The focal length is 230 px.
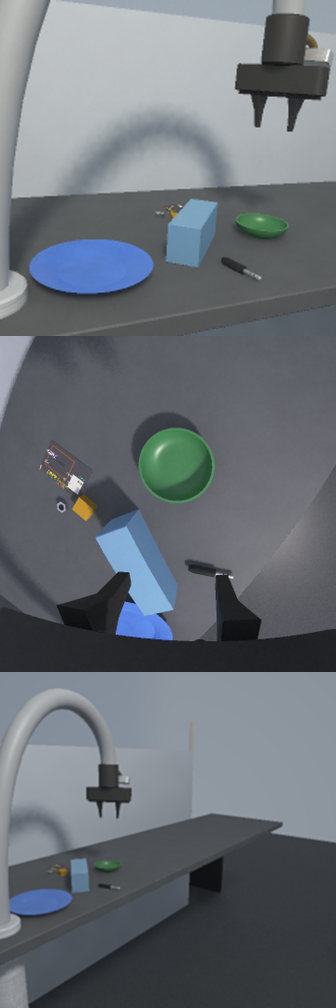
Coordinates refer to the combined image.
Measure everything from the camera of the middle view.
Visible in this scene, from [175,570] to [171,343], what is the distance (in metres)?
0.326

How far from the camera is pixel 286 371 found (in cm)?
23.7

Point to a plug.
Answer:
(206,571)

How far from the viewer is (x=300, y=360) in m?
0.228

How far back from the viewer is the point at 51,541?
14.77 inches

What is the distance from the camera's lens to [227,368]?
0.250 metres

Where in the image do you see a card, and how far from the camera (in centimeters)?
(65, 469), 32.6 centimeters

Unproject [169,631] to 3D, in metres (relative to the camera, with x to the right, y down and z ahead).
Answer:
(-0.003, 0.232, 0.381)

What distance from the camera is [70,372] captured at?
0.280 m

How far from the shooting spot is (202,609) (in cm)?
37.1

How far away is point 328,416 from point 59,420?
15.00 inches

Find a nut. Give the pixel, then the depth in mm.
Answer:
[64,505], 337 mm

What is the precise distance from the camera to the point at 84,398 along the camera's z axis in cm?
28.9

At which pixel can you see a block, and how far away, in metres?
(141,561), 0.284 metres

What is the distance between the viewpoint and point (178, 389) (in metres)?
0.269

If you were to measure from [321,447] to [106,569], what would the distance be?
1.248 feet

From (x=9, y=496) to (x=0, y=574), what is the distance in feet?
0.725

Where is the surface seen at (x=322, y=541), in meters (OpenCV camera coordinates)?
(0.837, 0.210, 1.057)

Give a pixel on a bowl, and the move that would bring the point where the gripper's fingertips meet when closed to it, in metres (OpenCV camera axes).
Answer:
[176, 465], offset (0.009, -0.093, 0.171)
